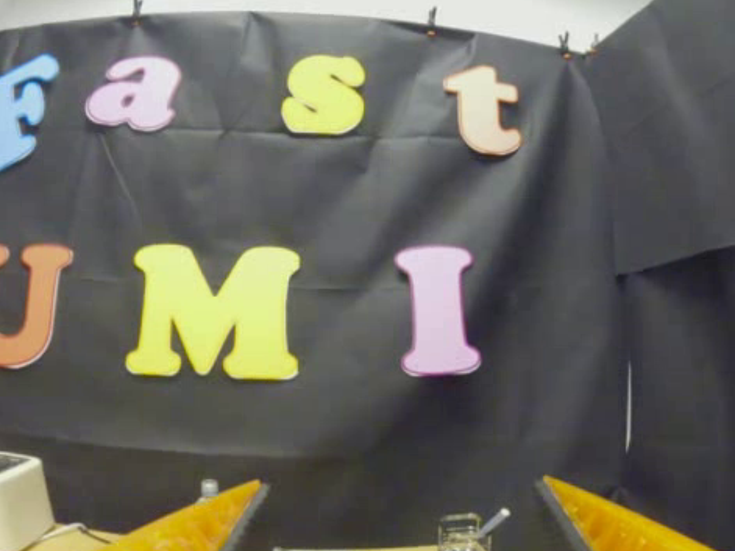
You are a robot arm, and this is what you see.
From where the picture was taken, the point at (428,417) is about 97.2 cm away.
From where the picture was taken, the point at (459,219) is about 110.0 cm away.
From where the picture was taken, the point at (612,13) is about 148.5 cm away.
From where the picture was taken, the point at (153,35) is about 114.6 cm away.
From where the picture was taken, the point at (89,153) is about 102.2 cm away.
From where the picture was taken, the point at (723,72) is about 72.7 cm away.
